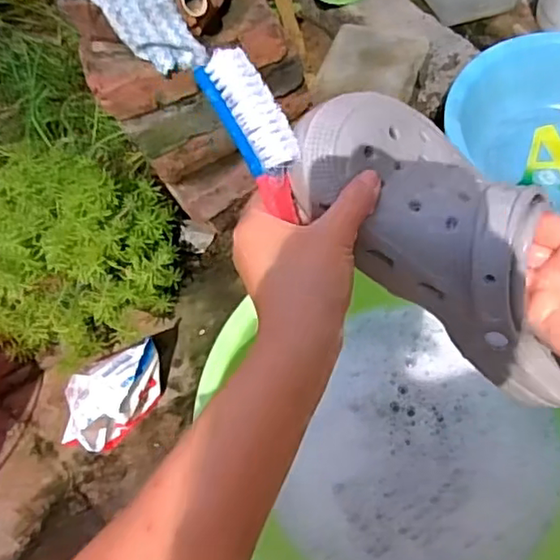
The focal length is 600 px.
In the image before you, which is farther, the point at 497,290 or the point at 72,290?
the point at 72,290

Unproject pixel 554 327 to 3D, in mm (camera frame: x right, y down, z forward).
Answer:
(163, 28, 343)

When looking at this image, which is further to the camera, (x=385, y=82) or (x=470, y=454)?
(x=385, y=82)

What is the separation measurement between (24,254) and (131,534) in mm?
554

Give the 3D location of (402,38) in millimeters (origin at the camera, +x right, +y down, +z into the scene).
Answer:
(228, -448, 1104)

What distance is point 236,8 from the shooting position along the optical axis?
74.4cm

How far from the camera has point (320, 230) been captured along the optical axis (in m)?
0.332

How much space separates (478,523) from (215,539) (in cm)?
48.5

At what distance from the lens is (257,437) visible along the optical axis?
0.293 meters

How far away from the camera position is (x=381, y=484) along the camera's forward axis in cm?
70.2

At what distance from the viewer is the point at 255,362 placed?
30.6 cm

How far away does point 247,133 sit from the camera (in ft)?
1.140

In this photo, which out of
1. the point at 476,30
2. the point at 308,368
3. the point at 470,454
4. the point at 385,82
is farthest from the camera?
the point at 476,30

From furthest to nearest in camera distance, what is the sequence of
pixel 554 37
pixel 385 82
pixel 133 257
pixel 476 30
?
pixel 476 30, pixel 385 82, pixel 554 37, pixel 133 257

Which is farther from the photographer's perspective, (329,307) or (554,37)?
(554,37)

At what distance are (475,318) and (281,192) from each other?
14.4 cm

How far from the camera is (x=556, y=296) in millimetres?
352

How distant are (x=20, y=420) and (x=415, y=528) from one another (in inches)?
22.59

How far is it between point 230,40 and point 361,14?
520 mm

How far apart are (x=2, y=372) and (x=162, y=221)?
312mm

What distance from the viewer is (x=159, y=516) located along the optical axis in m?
0.268

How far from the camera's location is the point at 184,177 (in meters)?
0.849

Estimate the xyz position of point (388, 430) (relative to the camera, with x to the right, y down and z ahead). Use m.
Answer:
(0.136, 0.188, 0.740)
